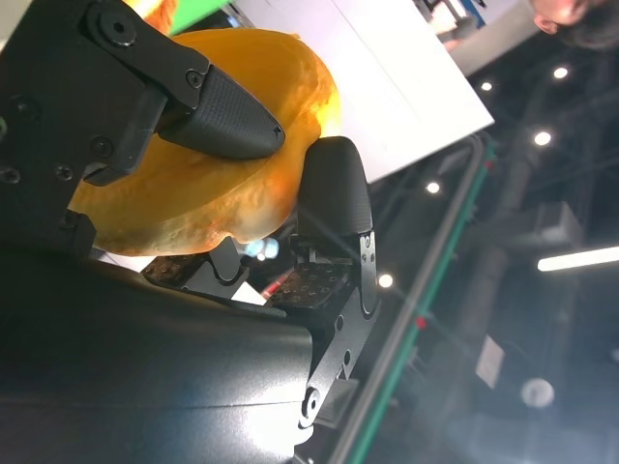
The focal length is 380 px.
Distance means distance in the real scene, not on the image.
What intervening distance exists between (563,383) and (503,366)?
369 mm

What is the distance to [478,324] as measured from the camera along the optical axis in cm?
298.6

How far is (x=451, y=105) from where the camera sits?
7.558 feet

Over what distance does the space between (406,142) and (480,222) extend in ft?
5.315

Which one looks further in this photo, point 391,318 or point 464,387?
point 391,318

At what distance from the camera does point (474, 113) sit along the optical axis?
227.8 cm

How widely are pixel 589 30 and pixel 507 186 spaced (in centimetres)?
347.9

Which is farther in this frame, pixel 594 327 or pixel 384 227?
pixel 384 227

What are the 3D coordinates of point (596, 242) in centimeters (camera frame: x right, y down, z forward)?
(222.2, 8.7, 293.5)

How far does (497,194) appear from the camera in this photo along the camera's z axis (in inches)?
154.25

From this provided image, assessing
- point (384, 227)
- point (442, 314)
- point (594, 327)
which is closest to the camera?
point (594, 327)

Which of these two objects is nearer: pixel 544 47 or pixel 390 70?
pixel 390 70

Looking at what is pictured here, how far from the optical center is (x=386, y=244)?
4504 millimetres

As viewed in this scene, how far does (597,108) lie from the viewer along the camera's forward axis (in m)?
3.914

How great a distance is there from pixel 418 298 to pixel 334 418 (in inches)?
49.48

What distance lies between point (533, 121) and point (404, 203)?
5.787ft

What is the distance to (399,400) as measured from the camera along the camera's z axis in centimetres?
291.2

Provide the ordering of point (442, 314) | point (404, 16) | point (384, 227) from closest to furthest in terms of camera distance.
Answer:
1. point (404, 16)
2. point (442, 314)
3. point (384, 227)

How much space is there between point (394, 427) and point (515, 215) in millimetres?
2205

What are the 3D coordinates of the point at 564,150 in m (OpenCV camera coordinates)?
(2.545, -0.826, 3.795)

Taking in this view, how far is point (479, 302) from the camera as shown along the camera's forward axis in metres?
3.125

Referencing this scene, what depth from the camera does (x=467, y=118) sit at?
7.595 feet

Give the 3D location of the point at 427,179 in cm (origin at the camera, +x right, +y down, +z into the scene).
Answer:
(149.6, -68.7, 497.1)
